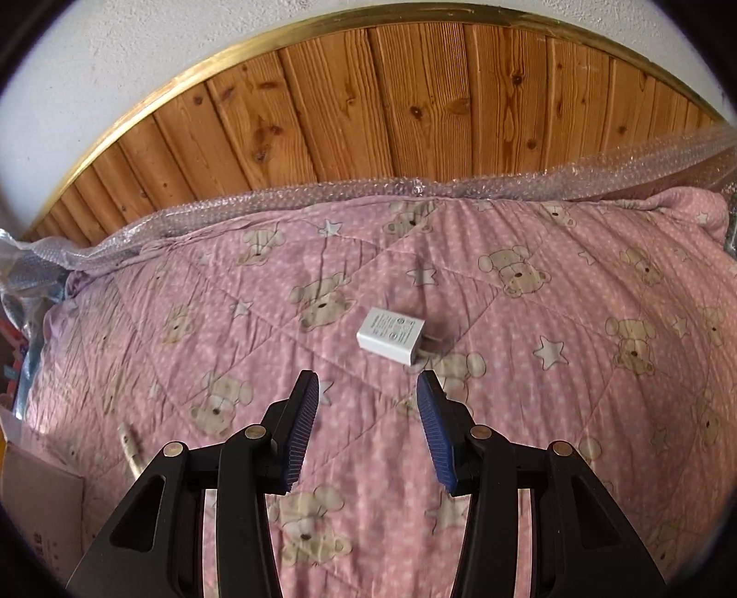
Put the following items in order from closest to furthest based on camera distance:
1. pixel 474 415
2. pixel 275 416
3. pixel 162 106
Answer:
1. pixel 275 416
2. pixel 474 415
3. pixel 162 106

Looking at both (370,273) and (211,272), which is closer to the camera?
(370,273)

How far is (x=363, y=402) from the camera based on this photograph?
0.615ft

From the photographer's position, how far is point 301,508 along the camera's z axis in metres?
0.15

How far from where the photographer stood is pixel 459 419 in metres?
0.08

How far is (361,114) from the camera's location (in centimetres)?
24.9

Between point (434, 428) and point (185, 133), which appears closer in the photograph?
point (434, 428)

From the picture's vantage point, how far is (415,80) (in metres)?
0.21

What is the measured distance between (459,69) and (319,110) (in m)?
0.15

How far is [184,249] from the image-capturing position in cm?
35.9

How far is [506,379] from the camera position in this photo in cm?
17.6

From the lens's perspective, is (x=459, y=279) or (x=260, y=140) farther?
(x=260, y=140)

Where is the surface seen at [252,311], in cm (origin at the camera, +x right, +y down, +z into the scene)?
(-10.9, 0.7, 26.0)

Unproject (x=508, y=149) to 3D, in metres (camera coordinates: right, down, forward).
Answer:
(0.164, -0.178, 0.259)

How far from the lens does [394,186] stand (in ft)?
1.02

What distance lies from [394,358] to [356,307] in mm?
60

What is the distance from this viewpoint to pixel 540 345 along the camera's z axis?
0.605ft

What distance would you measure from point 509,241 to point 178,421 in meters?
0.36

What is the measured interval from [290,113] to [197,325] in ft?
0.82

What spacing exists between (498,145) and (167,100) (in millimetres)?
397

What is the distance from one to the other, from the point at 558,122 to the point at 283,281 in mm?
358

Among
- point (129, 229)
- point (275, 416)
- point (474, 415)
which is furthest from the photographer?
point (129, 229)

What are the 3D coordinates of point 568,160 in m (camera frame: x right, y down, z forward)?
(0.250, -0.178, 0.249)
